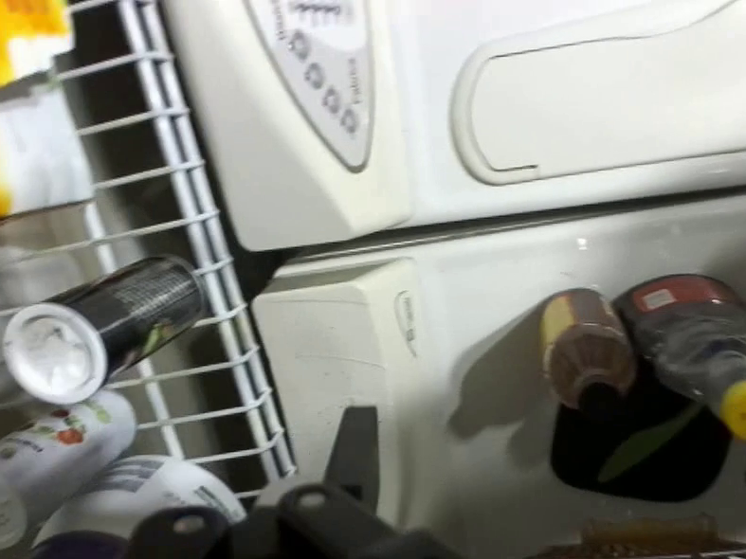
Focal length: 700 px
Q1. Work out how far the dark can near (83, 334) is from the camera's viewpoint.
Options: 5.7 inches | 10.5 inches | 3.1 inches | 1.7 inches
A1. 10.5 inches

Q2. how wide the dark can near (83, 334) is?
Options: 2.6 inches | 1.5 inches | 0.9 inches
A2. 1.5 inches

